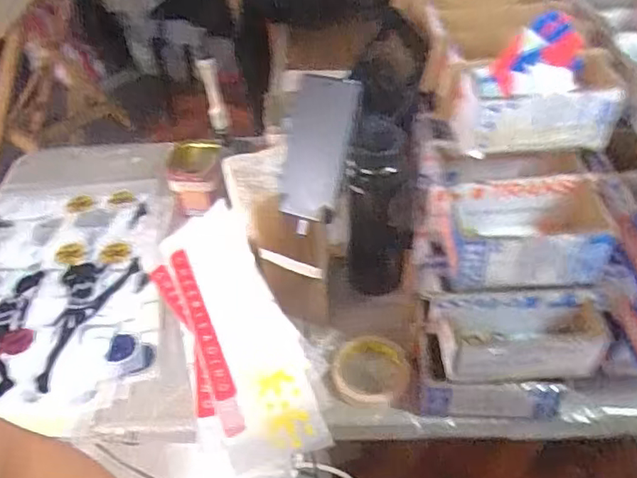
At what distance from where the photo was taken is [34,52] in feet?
8.334

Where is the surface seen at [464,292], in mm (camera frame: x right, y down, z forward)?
(157, 58, 604)

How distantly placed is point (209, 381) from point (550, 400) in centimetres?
42.2

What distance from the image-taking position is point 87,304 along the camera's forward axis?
84.8 centimetres

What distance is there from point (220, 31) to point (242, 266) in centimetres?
205.5

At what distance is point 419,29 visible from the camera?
744 millimetres

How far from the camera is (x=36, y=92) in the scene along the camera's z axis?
8.420 feet

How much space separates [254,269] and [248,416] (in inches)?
8.19

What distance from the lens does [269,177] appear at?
0.859 meters

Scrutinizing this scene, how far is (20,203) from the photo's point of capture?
101.9 centimetres

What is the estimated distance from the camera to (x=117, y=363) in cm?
76.4

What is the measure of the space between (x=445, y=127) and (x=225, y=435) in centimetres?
46.1

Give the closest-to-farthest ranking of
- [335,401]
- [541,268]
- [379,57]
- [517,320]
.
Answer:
[541,268], [517,320], [335,401], [379,57]

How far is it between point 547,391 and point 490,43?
1.420ft

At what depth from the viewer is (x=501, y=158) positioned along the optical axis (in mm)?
669

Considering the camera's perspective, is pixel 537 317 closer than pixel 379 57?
Yes

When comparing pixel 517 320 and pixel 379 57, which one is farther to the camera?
pixel 379 57

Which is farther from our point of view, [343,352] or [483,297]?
[343,352]

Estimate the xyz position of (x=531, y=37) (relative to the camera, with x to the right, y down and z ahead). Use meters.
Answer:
(0.233, -0.220, 0.615)

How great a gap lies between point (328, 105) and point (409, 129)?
0.188 m

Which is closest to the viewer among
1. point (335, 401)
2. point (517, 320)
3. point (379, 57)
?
point (517, 320)

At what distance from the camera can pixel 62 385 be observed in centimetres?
74.3

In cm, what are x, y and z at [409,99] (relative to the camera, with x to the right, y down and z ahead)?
(11.9, -18.4, 74.0)
